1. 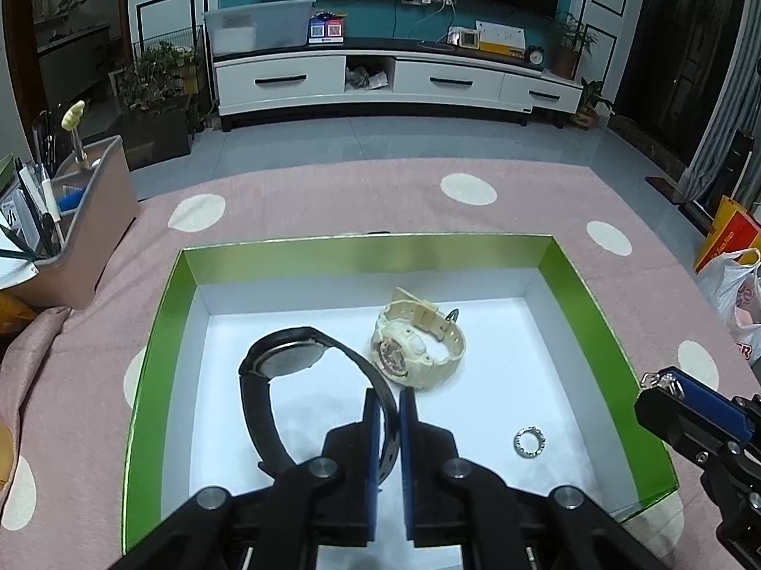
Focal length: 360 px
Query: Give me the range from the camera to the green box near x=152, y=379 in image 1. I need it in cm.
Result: 16.1 cm
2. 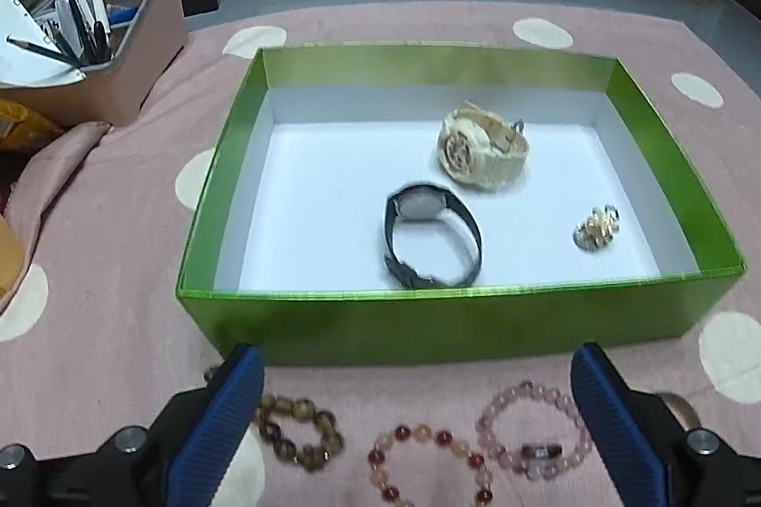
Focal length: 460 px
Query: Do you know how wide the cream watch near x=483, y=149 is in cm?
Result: 6.3 cm
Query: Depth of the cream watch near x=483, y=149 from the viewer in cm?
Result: 29.3 cm
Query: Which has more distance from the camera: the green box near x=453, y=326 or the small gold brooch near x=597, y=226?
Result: the small gold brooch
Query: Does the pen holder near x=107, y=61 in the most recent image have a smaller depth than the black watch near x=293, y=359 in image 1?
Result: no
